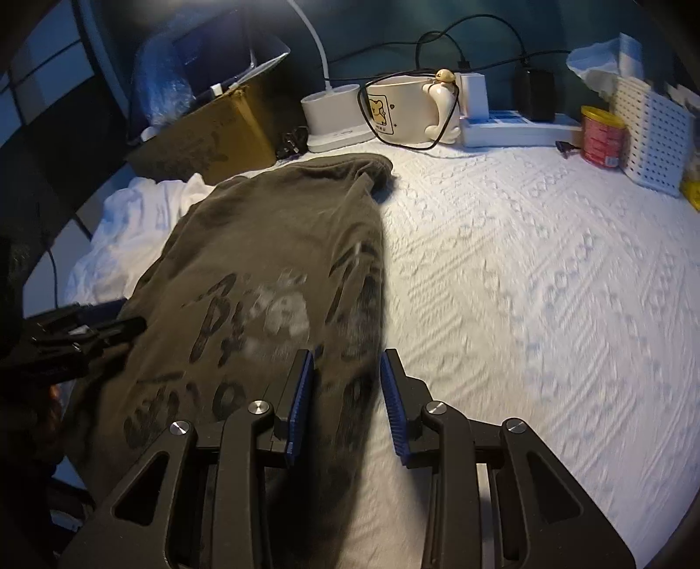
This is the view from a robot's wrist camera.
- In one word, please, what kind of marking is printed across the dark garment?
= Lettering
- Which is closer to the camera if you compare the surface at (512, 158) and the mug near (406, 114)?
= surface at (512, 158)
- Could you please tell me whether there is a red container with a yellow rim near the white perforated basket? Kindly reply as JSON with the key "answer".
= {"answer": "yes"}
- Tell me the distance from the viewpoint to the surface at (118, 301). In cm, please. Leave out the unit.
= 19.7
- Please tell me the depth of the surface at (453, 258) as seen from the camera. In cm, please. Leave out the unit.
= 15.8
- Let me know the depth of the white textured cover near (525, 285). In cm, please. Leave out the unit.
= 13.0
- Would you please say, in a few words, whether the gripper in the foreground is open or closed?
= The gripper is open.
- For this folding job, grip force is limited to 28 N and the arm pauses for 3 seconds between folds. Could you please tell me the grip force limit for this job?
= The grip force is limited to 28 N.
